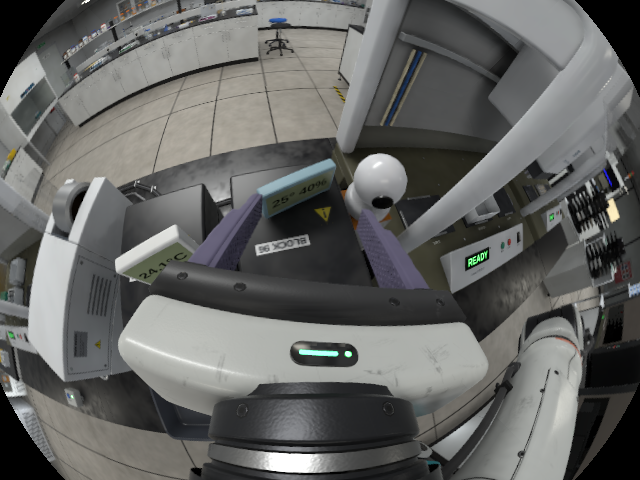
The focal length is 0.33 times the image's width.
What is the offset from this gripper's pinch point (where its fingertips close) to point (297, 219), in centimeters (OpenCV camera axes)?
(-2.2, 0.0, 7.6)

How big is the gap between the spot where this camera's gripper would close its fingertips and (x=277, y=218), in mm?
88

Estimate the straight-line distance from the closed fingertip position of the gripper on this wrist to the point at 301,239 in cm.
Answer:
7.3

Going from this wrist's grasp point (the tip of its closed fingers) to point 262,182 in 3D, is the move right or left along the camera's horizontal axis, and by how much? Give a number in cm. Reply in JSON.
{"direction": "left", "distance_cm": 7.7}

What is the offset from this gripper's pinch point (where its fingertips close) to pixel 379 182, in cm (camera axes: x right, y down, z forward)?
(7.8, -4.0, 2.8)

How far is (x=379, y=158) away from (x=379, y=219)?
0.315 ft

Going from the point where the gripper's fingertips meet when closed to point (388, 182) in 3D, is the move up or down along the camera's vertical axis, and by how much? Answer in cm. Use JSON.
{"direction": "up", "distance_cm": 4.0}

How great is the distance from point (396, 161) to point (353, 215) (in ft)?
0.337

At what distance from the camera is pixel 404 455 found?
0.025m

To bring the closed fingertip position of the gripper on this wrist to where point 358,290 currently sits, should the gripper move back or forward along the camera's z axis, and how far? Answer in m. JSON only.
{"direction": "back", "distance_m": 0.126}

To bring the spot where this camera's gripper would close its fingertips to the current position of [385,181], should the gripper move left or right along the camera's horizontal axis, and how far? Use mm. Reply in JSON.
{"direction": "right", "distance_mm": 85}

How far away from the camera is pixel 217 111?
1.792 m

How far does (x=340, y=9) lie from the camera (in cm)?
291.2

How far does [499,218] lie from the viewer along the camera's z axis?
1.578ft

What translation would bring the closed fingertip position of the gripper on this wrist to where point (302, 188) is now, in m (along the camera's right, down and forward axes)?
(-0.013, -0.037, 0.052)

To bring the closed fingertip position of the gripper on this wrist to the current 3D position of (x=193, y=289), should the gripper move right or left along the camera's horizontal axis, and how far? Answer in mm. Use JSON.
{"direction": "left", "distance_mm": 36}

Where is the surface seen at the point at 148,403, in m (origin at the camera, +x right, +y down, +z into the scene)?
(-0.425, 0.405, 0.283)

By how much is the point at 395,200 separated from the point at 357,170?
0.202ft

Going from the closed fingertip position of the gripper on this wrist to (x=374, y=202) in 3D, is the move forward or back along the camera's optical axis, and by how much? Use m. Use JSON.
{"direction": "forward", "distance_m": 0.045}

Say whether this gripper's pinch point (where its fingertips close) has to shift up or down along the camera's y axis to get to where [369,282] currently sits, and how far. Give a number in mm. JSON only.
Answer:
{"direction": "down", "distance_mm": 82}
